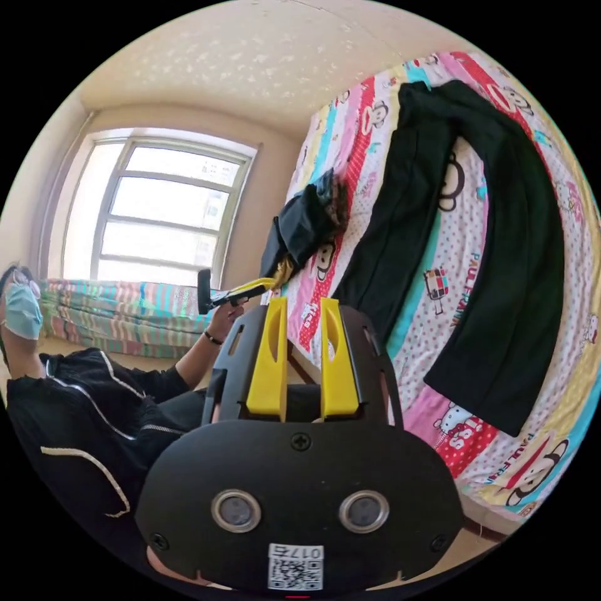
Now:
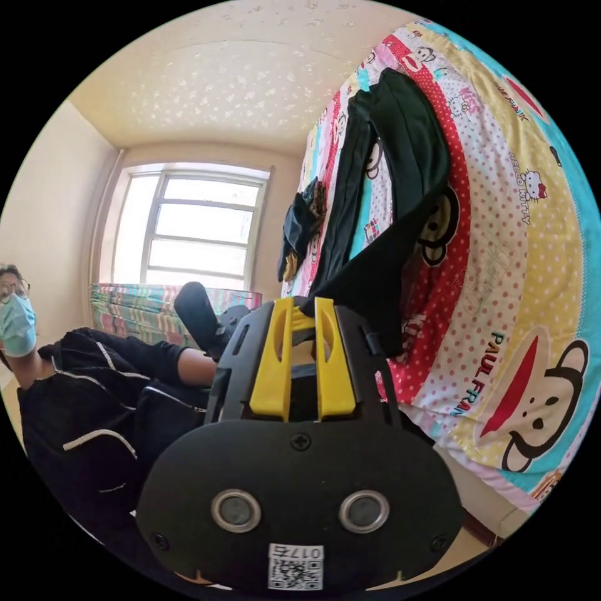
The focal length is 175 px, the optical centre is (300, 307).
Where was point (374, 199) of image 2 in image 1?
[444, 240]
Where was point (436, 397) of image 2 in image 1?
[477, 473]
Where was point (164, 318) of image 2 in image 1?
[119, 324]
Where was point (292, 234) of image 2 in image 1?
[295, 239]
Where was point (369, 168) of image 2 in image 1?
[442, 195]
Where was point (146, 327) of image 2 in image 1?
[99, 333]
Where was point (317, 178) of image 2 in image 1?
[333, 171]
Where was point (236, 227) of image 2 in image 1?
[207, 210]
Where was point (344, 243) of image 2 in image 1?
[388, 281]
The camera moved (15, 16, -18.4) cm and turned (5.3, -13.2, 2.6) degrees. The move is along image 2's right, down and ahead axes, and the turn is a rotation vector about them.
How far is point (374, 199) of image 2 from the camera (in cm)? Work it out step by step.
Match in image 1: (444, 240)
Lens distortion: too large to triangulate
Estimated depth: about 39.5 cm
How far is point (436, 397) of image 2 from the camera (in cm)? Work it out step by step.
Match in image 1: (477, 473)
Lens distortion: too large to triangulate
Estimated depth: about 18.9 cm
